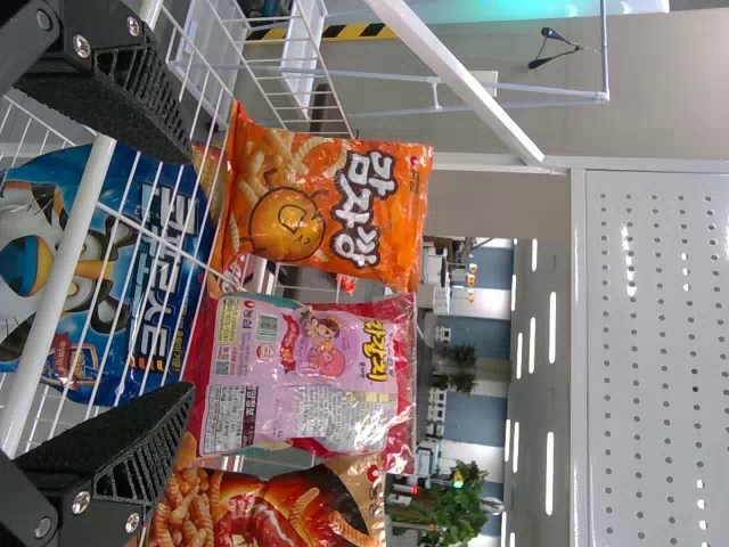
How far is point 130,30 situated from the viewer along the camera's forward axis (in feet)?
0.386

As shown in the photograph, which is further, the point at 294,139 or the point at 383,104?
the point at 383,104

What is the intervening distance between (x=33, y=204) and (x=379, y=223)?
1.078 feet

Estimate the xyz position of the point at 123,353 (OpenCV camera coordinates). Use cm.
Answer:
(-22.7, 7.7, 41.1)

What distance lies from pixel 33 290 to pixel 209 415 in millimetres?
204

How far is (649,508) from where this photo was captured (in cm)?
38.5

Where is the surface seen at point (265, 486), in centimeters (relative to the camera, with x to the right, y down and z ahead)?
(-8.8, 18.4, 38.0)

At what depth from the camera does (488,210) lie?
2081 mm

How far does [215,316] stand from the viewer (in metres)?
0.390

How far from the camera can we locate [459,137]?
5.792ft

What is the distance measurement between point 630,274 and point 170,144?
444 mm

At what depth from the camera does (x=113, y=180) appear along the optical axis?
428mm

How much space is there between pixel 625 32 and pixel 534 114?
0.505 meters

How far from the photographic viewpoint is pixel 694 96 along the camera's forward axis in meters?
1.620

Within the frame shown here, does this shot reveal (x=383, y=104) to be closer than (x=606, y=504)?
No

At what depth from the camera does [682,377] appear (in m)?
0.411

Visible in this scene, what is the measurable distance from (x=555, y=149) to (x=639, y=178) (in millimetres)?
1339

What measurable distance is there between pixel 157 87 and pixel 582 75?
1.888 meters

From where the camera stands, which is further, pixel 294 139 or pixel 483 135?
pixel 483 135

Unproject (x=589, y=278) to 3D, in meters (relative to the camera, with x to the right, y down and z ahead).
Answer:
(0.222, 0.008, 0.451)

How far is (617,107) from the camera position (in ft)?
5.490
